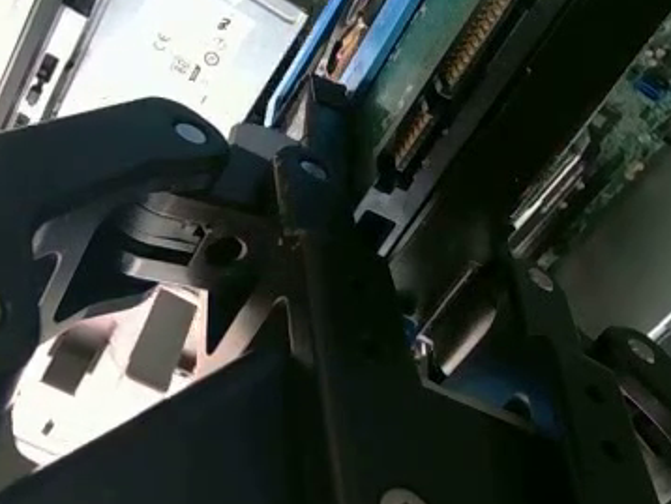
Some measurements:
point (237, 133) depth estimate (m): 0.125
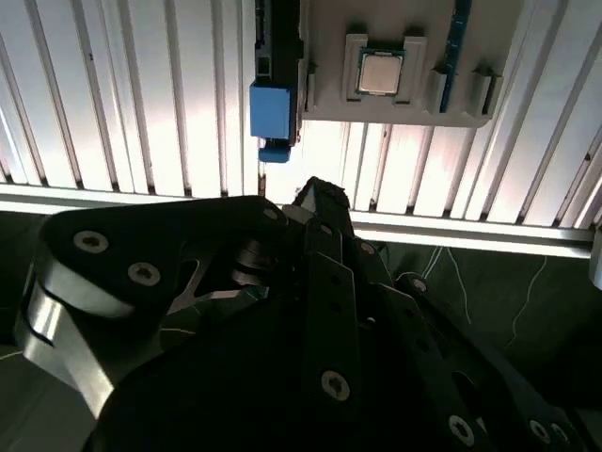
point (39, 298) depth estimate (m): 0.072
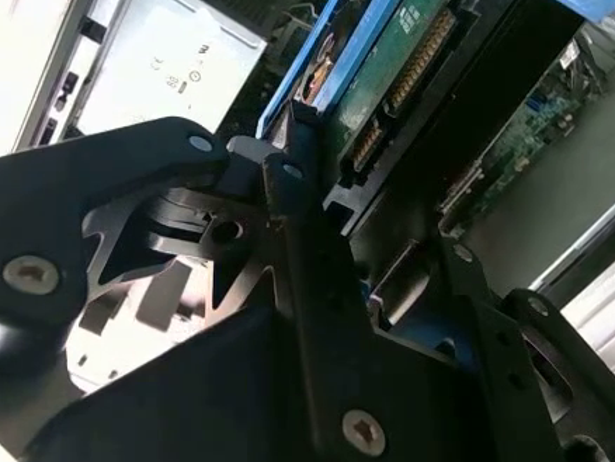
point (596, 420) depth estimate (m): 0.098
